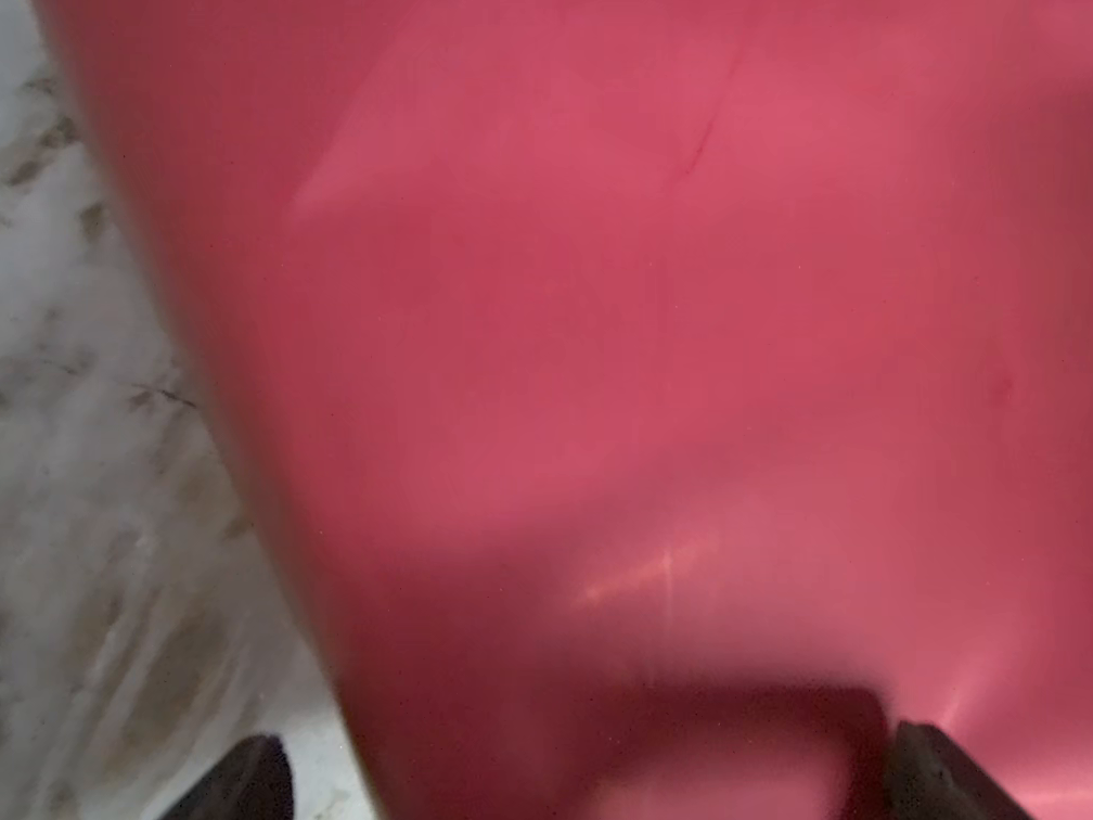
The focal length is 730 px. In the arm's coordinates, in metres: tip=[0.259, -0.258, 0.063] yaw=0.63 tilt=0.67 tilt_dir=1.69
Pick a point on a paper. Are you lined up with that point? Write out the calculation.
Paper: pixel (689, 244)
Spot straight below the gripper: (583, 789)
Gap right in the image ≈ 0.007 m
Gap up in the image ≈ 0.063 m
Image right, in the arm's axes = (cos(yaw), sin(yaw)) = (cos(0.63), sin(0.63)) = (0.808, 0.589)
Image up, in the arm's axes = (-sin(yaw), cos(yaw)) = (-0.589, 0.808)
Move = gap right × image right + gap up × image up = 0.007 × (0.808, 0.589) + 0.063 × (-0.589, 0.808) = (-0.031, 0.055) m
New position = tip + move = (0.259, -0.258) + (-0.031, 0.055) = (0.228, -0.203) m
Distance to move = √((-0.031)² + 0.055²) = 0.063 m
Lined up (within 0.02 m)? 0.063 ≥ 0.02, so no
